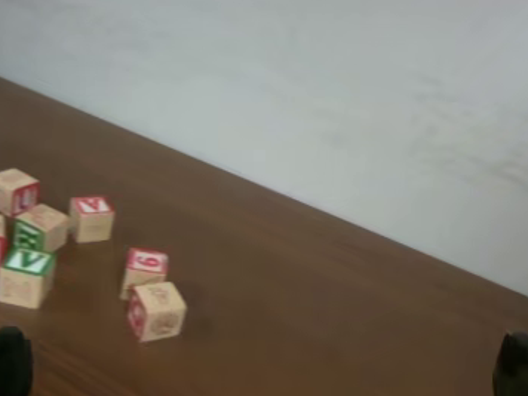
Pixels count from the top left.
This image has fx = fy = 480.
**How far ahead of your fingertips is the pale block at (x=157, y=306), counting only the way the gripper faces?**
20.6 centimeters

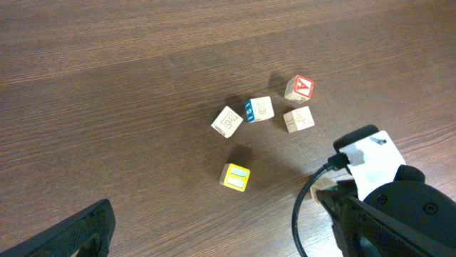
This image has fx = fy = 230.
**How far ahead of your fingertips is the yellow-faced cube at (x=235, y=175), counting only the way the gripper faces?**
17.8 centimeters

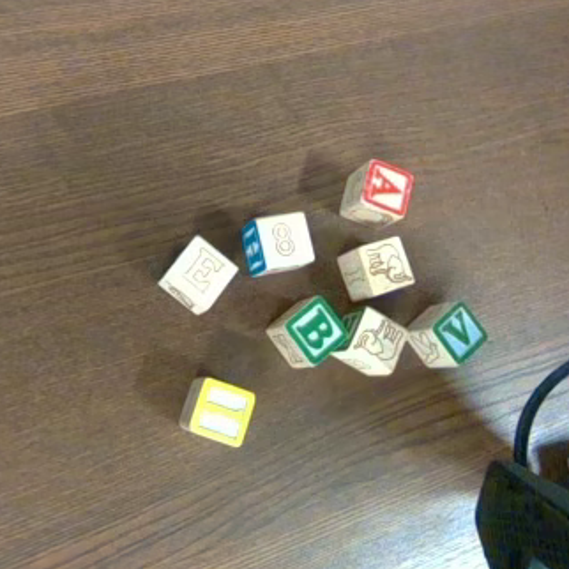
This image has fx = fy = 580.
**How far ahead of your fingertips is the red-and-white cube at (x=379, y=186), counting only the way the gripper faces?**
27.3 centimeters

